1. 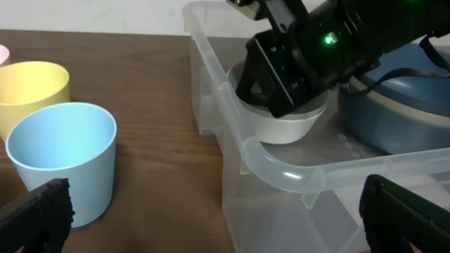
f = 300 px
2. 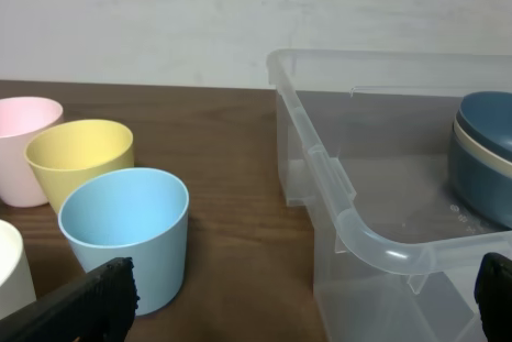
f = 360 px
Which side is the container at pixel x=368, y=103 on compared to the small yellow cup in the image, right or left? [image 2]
right
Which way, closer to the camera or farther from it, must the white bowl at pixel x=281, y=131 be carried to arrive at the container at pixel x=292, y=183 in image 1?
closer
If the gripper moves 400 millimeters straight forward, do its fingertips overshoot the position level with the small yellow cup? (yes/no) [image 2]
yes
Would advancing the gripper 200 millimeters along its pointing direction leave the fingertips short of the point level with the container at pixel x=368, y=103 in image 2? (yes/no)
yes
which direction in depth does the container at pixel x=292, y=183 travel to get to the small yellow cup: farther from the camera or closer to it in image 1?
farther
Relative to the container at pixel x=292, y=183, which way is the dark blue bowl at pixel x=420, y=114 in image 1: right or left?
right
